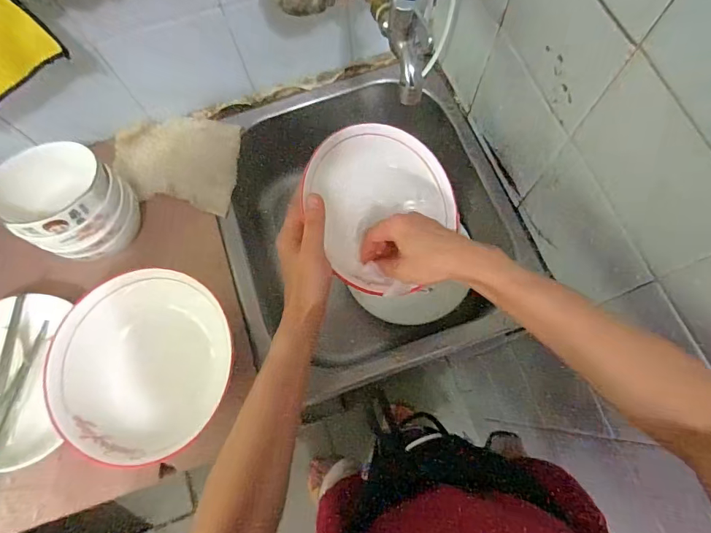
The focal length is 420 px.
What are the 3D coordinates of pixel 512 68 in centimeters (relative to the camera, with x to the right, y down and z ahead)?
(16.9, -21.3, 45.2)

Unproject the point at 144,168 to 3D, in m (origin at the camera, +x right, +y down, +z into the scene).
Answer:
(-0.285, -0.133, 0.568)

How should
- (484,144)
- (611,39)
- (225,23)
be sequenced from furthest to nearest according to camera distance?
(484,144), (225,23), (611,39)

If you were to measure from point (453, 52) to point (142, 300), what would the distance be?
0.487 metres

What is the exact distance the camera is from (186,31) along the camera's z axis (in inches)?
19.20

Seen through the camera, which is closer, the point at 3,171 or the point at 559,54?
the point at 559,54

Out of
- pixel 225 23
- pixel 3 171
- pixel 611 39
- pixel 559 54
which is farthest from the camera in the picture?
pixel 225 23

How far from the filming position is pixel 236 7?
18.88 inches

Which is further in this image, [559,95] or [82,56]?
[82,56]

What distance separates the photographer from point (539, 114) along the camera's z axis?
0.432m

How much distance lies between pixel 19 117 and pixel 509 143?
1.941ft

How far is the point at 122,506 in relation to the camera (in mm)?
1116

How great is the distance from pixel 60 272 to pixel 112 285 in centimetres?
17.4

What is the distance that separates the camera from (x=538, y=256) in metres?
0.517

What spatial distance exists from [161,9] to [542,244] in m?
0.505

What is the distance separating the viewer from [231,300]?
1.694ft

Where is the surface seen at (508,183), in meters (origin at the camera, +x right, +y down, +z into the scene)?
(0.194, -0.105, 0.531)

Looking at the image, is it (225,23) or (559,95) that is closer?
(559,95)

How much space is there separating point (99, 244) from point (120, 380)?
6.36 inches

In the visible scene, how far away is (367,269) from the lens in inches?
17.37

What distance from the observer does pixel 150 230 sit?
54.7 cm

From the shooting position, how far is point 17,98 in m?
0.486

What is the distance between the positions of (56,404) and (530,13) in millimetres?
571
